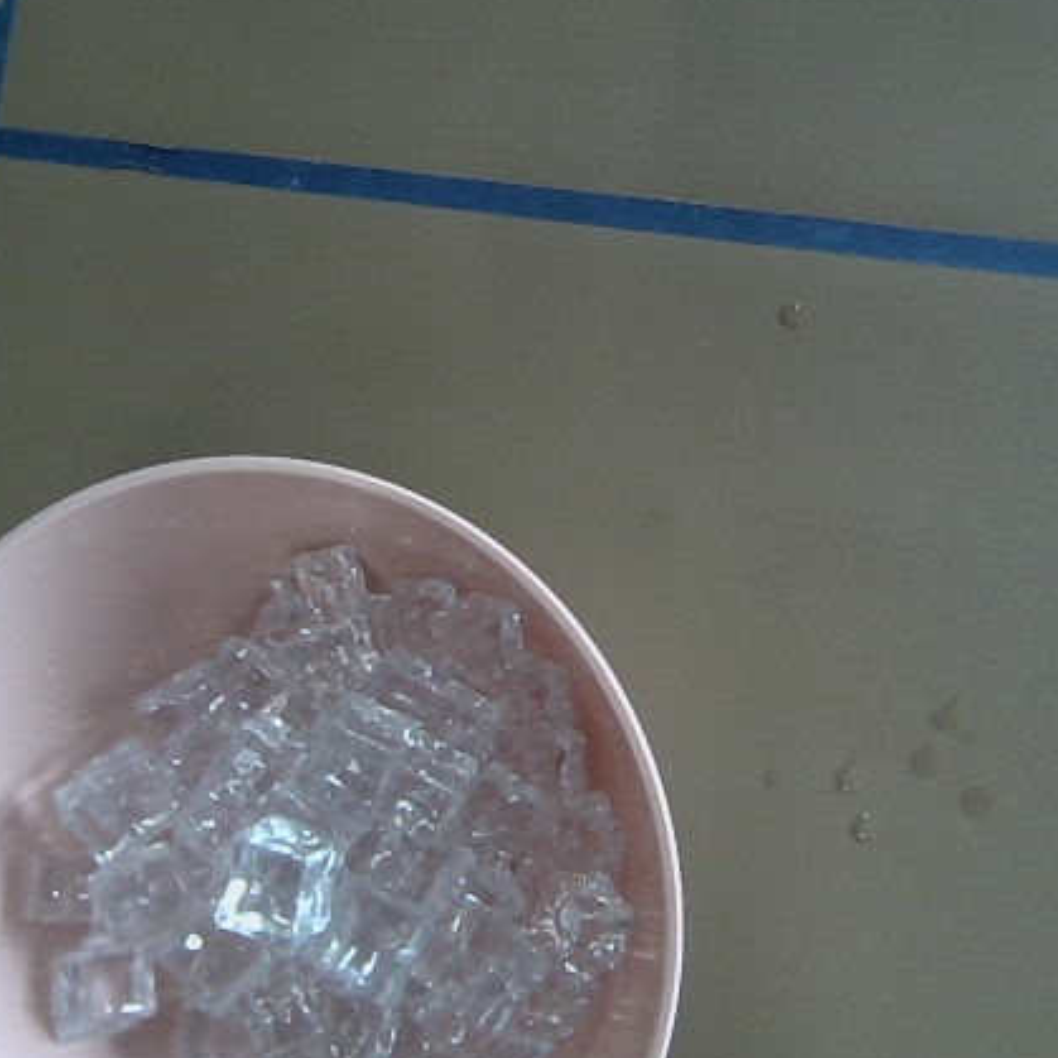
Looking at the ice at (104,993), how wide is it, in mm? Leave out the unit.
27
